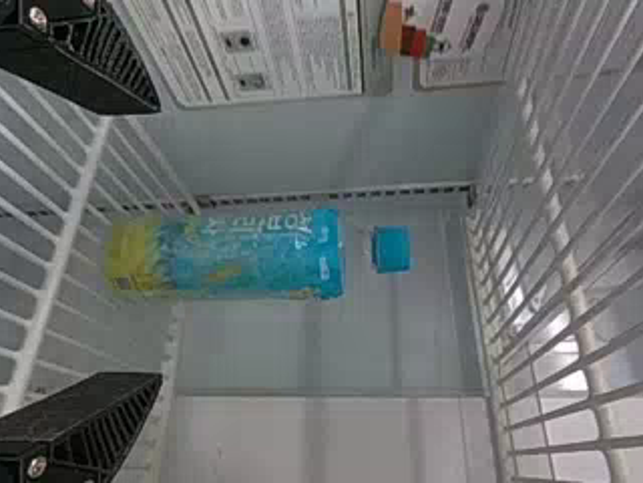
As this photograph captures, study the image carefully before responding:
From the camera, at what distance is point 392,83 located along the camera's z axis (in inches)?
12.28

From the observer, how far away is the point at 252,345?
1.374ft

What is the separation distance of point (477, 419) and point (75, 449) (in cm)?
31.3

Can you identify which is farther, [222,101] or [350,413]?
[350,413]

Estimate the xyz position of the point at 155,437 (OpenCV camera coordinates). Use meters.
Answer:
(-0.136, 0.161, 0.356)

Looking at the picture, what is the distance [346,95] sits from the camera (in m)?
0.324

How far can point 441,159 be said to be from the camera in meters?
0.387

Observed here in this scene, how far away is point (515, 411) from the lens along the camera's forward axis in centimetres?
31.3

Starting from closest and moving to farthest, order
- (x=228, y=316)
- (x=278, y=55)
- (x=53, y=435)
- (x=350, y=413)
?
(x=53, y=435) < (x=278, y=55) < (x=350, y=413) < (x=228, y=316)

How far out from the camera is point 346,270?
43.9cm

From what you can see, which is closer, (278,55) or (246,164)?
(278,55)

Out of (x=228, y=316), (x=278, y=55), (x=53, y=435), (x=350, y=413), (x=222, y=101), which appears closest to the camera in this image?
(x=53, y=435)

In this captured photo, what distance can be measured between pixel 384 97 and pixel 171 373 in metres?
0.289

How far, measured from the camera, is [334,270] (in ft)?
0.898

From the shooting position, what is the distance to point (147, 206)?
36.7cm

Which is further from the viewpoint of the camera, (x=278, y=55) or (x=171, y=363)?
(x=171, y=363)

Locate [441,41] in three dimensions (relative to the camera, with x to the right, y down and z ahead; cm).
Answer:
(7.5, -12.7, 27.4)

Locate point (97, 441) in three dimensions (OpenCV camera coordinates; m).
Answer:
(-0.068, 0.060, 0.131)

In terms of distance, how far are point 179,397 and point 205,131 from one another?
0.233 m

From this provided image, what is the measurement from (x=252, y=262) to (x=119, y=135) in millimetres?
146

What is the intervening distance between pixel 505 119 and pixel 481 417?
9.15 inches

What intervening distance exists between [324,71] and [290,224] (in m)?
0.113

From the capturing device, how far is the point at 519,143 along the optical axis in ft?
0.922
